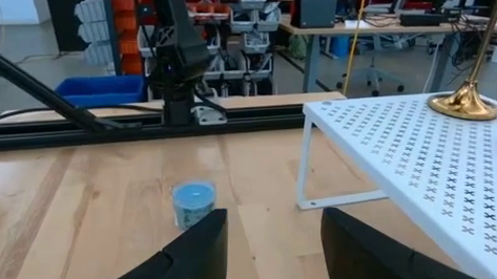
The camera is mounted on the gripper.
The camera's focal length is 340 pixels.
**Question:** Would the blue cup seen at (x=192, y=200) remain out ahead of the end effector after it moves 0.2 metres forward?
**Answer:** yes

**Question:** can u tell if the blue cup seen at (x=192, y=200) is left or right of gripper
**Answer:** left

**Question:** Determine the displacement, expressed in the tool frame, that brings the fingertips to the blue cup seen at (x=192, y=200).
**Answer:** left 0.065 metres, down 0.120 metres and forward 0.248 metres

